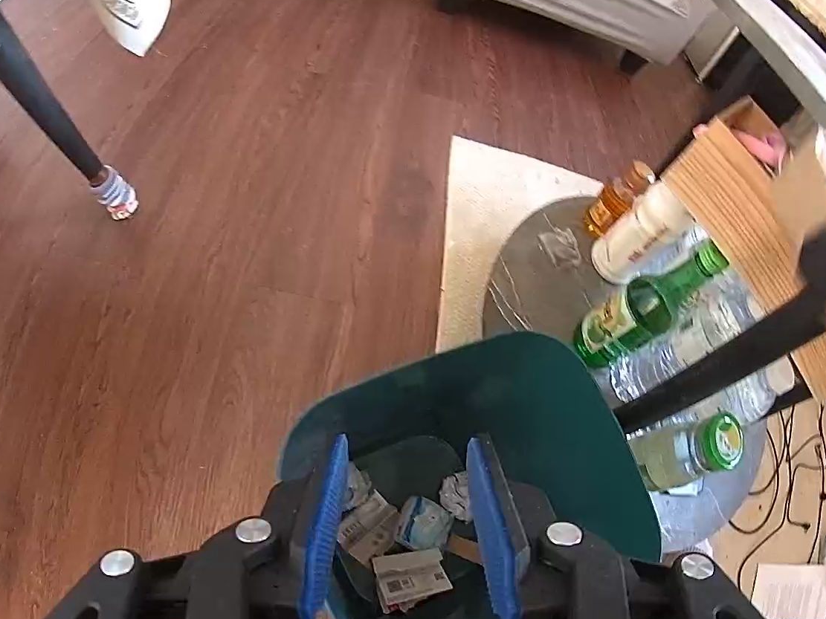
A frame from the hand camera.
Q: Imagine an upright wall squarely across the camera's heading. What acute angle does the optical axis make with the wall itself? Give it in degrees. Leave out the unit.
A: 28
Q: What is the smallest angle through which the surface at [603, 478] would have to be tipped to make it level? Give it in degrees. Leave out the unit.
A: 88
